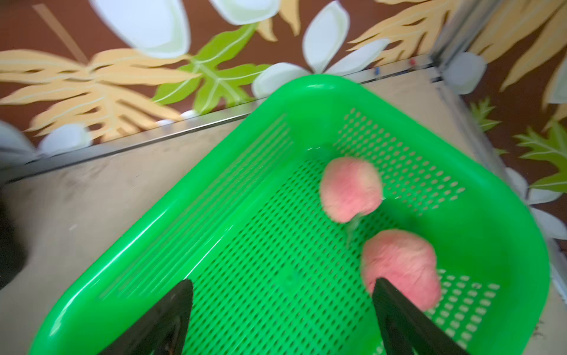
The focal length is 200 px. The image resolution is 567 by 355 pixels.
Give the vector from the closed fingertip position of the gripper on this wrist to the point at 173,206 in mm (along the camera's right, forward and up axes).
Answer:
(-104, 94, 24)

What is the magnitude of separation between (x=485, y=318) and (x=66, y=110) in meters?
0.517

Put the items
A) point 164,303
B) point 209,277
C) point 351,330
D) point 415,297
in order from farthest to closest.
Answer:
point 209,277, point 351,330, point 415,297, point 164,303

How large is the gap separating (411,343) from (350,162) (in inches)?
6.37

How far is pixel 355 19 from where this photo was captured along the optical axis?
275 mm

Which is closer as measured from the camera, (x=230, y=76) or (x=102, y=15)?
(x=102, y=15)

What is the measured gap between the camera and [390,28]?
30.1 centimetres

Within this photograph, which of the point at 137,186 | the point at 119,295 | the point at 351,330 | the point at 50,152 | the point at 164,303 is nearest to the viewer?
the point at 164,303

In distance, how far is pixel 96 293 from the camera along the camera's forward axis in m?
0.179

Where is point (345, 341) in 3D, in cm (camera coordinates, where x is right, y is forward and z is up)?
(6.9, 21.7, -16.7)

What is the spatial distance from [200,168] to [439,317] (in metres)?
0.250

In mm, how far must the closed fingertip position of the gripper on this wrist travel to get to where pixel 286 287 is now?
159

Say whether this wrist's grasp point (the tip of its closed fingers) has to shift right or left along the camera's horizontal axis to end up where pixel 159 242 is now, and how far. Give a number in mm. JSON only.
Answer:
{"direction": "left", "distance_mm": 123}

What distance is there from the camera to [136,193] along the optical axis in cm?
29.8

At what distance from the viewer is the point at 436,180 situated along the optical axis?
19.6 cm

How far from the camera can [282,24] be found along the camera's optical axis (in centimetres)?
25.6

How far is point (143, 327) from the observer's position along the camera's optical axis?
6.6 cm

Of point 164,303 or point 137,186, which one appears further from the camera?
point 137,186

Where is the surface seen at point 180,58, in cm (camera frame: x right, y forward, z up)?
(-13.4, 26.1, 14.5)

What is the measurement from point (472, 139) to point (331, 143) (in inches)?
8.55

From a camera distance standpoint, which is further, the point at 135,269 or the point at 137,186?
the point at 137,186

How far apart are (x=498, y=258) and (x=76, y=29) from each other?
44.5cm

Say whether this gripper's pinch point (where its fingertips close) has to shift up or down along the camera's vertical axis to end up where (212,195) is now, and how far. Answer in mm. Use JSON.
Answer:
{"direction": "up", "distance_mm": 32}

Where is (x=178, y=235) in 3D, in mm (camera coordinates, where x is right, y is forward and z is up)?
(-111, 212, -58)

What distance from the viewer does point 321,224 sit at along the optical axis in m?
0.256

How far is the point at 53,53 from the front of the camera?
0.727 feet

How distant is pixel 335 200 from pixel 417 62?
0.317 m
